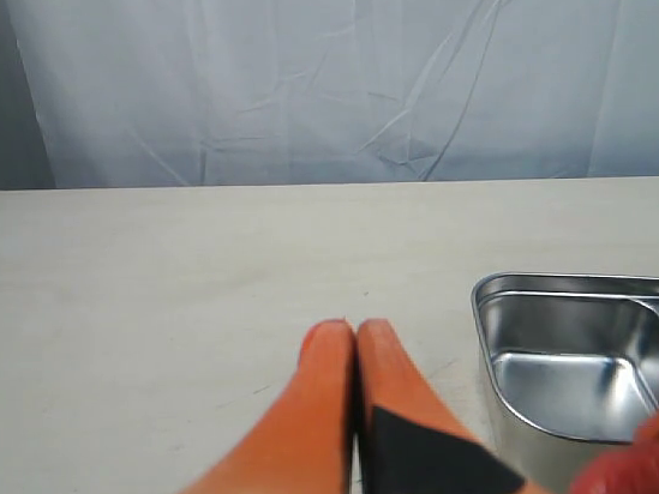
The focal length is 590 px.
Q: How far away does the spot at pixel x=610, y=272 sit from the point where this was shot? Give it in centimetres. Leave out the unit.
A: 54.0
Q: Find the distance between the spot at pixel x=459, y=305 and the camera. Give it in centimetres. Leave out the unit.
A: 49.5
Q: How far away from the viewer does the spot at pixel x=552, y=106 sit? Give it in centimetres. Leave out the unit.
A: 74.6
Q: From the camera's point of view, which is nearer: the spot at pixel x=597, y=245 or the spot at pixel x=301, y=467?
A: spot at pixel x=301, y=467
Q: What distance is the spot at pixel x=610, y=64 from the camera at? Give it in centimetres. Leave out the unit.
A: 71.8
